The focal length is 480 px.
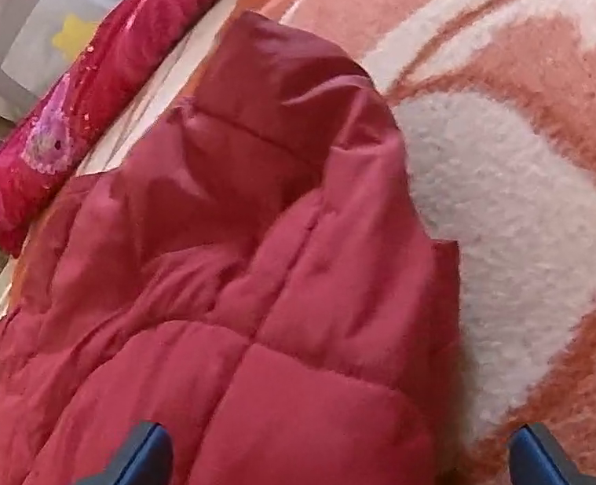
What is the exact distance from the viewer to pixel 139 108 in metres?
0.739

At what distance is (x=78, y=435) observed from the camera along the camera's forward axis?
0.531ft

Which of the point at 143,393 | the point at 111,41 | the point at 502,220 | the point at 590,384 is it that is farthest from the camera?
the point at 111,41

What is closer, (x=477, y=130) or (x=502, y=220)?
(x=502, y=220)

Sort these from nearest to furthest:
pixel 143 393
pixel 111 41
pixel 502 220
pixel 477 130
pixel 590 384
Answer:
pixel 590 384, pixel 143 393, pixel 502 220, pixel 477 130, pixel 111 41

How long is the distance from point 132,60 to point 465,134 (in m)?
0.748

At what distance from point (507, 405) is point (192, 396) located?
0.338 ft

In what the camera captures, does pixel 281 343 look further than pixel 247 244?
No

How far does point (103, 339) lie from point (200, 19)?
2.268ft

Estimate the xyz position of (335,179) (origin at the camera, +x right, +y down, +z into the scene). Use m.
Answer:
(0.013, -0.022, 0.170)

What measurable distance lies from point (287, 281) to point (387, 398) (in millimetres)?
50

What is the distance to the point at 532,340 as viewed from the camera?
14.8 cm

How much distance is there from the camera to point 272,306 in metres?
0.153

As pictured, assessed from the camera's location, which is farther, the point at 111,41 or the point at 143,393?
the point at 111,41

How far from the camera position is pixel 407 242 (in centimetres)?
15.2

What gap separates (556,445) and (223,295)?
117mm

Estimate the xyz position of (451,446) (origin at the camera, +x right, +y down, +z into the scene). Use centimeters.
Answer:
(5.3, 7.0, 15.0)

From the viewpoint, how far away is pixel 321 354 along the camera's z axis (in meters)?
0.135

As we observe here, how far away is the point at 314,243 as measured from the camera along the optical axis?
15.7 centimetres

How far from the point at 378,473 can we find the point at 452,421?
0.054m

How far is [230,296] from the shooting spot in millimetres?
164

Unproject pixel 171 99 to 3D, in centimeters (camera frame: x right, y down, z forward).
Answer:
(-17.1, -19.4, 61.7)

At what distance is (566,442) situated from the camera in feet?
0.400
